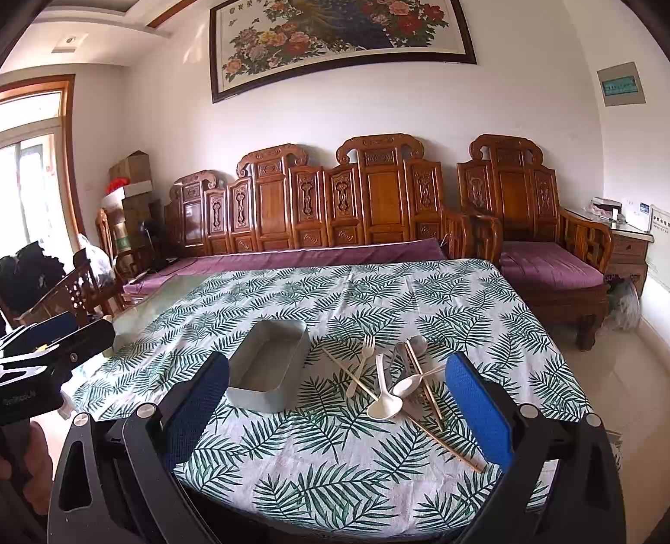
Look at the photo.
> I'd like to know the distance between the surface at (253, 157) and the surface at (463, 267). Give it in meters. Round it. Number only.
1.5
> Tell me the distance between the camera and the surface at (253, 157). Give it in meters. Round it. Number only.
1.6
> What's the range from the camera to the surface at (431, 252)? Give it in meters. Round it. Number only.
1.3
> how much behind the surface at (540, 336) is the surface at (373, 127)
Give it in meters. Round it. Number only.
1.0
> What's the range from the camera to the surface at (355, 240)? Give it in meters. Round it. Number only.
1.6
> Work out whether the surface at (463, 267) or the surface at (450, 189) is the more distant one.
surface at (450, 189)
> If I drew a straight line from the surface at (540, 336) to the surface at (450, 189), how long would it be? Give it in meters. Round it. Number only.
1.2
